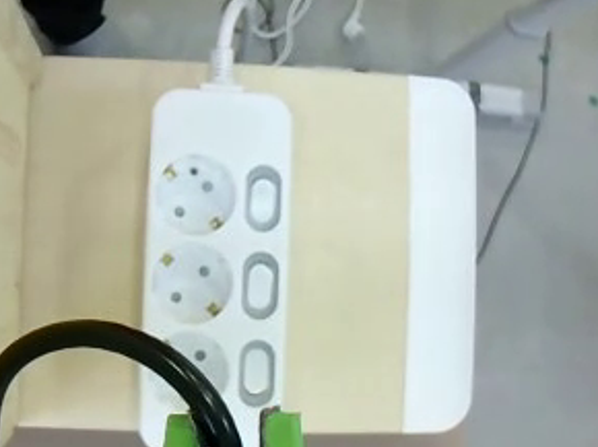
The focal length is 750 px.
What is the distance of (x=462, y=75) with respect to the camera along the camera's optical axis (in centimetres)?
123.3

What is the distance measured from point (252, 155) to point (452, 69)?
920 millimetres

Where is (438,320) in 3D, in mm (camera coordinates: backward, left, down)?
(-408, -78, 53)

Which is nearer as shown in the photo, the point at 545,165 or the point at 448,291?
the point at 448,291

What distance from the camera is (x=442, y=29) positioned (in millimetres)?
1455

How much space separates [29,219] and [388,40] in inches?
45.72

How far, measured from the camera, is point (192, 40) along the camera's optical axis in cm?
135.7

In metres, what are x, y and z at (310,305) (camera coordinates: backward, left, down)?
(-0.397, -0.006, 0.044)

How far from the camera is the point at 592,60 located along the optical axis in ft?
5.032

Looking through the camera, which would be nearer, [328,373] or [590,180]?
[328,373]

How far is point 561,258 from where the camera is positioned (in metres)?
1.475

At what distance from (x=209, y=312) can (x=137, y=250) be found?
2.39 inches

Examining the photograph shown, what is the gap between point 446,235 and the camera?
41.2 centimetres

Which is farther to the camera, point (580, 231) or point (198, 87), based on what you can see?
point (580, 231)

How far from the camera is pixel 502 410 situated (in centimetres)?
142.3

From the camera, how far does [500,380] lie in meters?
1.427

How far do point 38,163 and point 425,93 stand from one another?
217mm
